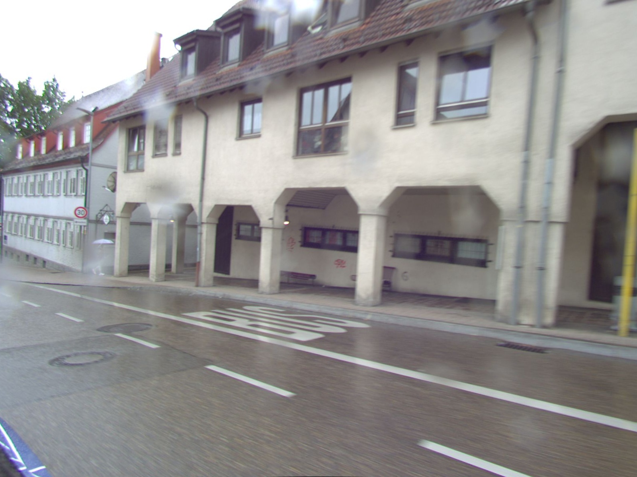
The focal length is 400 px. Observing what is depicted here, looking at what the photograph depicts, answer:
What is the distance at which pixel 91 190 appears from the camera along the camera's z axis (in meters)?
20.8

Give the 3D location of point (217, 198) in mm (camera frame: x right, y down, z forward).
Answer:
(-3485, -1352, 13691)

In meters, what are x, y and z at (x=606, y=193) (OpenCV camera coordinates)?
(6.61, -1.00, 9.07)

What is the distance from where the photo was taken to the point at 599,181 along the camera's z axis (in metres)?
9.19

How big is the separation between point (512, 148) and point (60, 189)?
2504cm

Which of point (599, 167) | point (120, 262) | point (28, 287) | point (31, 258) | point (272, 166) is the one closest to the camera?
point (599, 167)

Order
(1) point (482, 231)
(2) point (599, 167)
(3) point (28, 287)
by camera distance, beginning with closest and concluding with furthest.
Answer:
(2) point (599, 167), (1) point (482, 231), (3) point (28, 287)

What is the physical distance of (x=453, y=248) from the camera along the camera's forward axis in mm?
11440

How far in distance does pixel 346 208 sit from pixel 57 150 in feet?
73.5

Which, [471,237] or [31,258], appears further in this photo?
[31,258]

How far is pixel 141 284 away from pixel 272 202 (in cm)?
782

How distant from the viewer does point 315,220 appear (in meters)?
14.8

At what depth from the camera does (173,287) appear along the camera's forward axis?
14.9m

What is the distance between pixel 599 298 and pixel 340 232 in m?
7.75

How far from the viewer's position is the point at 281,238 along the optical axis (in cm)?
1224

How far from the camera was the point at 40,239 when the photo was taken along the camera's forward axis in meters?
26.2

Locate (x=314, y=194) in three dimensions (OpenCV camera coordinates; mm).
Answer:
(-136, -1441, 13317)

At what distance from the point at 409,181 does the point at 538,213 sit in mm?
2740

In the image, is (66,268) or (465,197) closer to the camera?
(465,197)

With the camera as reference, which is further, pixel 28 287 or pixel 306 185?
pixel 28 287

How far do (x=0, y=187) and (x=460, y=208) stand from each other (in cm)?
4147

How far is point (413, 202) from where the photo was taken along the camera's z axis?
1223cm

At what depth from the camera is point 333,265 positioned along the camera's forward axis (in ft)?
46.5
